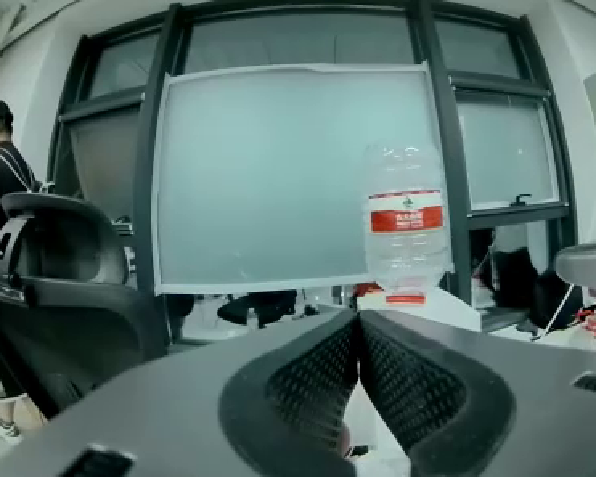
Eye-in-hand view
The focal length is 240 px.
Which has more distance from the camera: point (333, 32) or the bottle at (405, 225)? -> point (333, 32)
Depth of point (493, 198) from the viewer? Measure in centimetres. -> roughly 102.4 cm
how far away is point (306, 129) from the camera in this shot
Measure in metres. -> roughly 1.161 m
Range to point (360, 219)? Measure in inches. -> roughly 45.1 in
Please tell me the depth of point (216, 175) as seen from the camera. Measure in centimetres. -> roughly 123.2 cm
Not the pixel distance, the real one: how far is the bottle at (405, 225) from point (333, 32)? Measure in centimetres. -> roughly 138.6 cm
